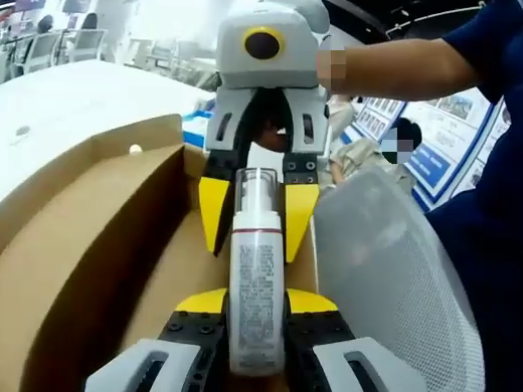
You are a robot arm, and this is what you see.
Depth reading at the point at 90,205, in m? Number only.
0.13
please estimate depth for the bottle at 256,289
Answer in m. Number only.
0.10
What's the range from the camera to the point at 353,347, in m? Number only.
0.05
Estimate the camera's range to the point at 175,179. Answer in m. Number only.
0.23
Given 0.095 m, is the point at 130,212 nearer the camera than that? Write 1 for yes and 0 for no.
0
Please determine how far apart the point at 340,233 and the bottle at 256,289 are. Answer in m. Number only.
0.28
